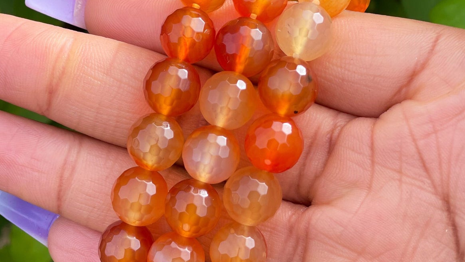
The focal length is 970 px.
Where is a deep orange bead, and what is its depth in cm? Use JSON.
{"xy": [244, 46], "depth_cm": 20.6}
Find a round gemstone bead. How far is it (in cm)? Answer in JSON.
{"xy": [210, 154], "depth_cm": 20.5}
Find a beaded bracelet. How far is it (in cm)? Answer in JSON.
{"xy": [215, 161], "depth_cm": 20.6}
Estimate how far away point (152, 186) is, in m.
0.209
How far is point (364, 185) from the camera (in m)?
0.210
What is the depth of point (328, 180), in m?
0.216
